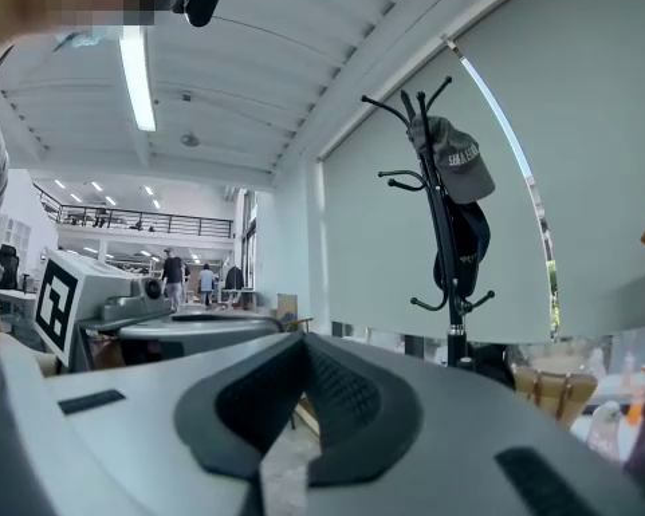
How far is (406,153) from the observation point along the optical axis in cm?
127.3

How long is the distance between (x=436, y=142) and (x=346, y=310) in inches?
63.48

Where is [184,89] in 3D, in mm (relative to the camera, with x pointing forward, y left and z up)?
(1315, 1323, 1606)

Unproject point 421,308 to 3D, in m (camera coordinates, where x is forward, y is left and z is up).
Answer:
(1.209, -0.622, -0.326)

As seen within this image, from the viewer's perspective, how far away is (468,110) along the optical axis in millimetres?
860

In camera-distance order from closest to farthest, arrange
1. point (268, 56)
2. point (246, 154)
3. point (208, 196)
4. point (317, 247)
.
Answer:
point (268, 56)
point (317, 247)
point (246, 154)
point (208, 196)

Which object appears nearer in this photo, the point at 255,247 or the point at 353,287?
the point at 353,287

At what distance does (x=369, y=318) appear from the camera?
5.262 ft

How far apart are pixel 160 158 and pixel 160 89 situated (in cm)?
126.0

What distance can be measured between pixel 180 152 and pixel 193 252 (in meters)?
1.759

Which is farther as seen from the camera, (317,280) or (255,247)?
(255,247)

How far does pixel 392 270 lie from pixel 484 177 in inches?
41.97

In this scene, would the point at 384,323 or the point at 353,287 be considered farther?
the point at 353,287

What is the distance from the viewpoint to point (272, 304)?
2934 millimetres

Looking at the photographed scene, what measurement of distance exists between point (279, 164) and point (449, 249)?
9.417 feet

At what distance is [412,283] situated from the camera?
1279 millimetres

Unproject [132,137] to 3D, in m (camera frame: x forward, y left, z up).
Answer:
(1.634, 2.339, 1.439)

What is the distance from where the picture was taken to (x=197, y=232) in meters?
3.271

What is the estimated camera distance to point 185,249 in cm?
319.3

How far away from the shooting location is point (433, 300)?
1.137 m

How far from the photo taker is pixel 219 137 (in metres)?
2.110

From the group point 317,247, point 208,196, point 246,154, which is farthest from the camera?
point 208,196

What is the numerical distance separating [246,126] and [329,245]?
172.7cm
